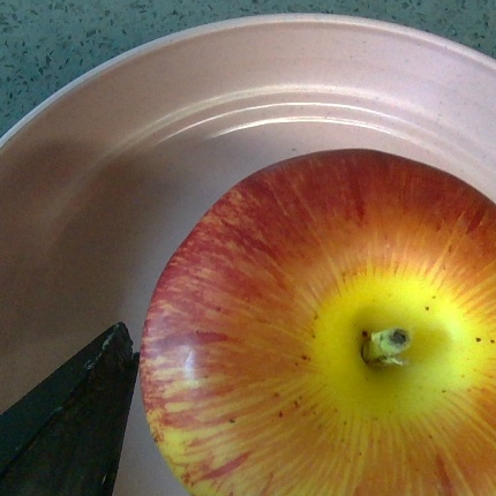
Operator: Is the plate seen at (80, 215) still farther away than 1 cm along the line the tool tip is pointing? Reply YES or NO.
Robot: YES
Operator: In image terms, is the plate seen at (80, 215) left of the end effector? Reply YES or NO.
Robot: YES
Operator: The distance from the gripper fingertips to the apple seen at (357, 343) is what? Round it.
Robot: approx. 3 cm
